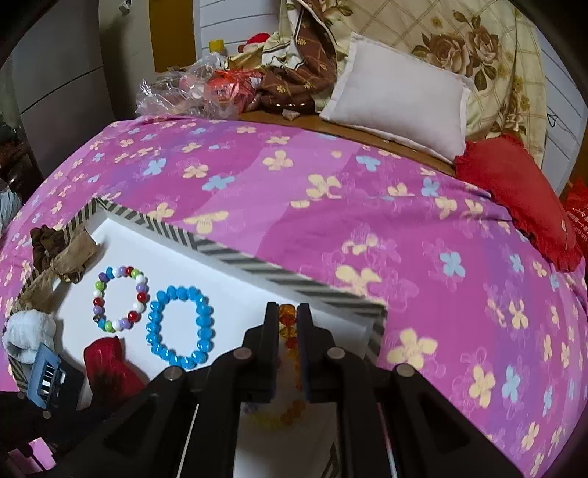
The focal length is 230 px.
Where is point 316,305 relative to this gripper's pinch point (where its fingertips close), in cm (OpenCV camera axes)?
(2.2, 0.2, 2.5)

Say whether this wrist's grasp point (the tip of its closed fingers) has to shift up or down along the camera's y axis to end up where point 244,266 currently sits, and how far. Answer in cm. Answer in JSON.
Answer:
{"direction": "up", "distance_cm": 2.6}

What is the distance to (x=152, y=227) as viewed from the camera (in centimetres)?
18.1

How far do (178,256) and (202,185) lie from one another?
121 millimetres

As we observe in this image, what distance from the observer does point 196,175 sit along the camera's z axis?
28.5 cm

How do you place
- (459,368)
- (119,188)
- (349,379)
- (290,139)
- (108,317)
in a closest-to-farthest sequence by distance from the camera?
(349,379) → (459,368) → (108,317) → (119,188) → (290,139)

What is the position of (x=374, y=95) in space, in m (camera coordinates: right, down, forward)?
(0.238, -0.407, 0.448)

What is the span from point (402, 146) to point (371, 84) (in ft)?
0.66

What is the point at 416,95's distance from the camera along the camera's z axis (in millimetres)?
410

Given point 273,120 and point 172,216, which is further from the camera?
point 273,120

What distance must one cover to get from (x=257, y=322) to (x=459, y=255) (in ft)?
0.74

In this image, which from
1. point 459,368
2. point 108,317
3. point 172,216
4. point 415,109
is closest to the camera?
point 459,368

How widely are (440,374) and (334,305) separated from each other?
0.11 meters

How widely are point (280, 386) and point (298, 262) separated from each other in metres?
0.10

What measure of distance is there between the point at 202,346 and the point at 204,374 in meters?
0.08

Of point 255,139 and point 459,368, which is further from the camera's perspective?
point 255,139

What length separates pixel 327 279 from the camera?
182 millimetres

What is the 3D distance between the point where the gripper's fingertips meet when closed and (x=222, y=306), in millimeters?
57

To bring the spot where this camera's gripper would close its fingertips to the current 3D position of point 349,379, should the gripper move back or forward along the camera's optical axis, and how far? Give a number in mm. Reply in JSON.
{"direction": "back", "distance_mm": 66}

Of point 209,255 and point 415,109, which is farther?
point 415,109

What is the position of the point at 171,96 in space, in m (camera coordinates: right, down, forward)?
(-0.365, -0.506, 0.538)

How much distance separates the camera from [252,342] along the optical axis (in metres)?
0.09

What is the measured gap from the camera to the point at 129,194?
0.27 meters

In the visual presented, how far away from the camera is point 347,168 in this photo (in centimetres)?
28.4

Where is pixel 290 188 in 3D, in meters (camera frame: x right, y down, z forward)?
(0.008, -0.073, 0.253)

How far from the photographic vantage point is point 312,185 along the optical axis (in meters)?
0.26

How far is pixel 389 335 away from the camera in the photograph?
0.15 m
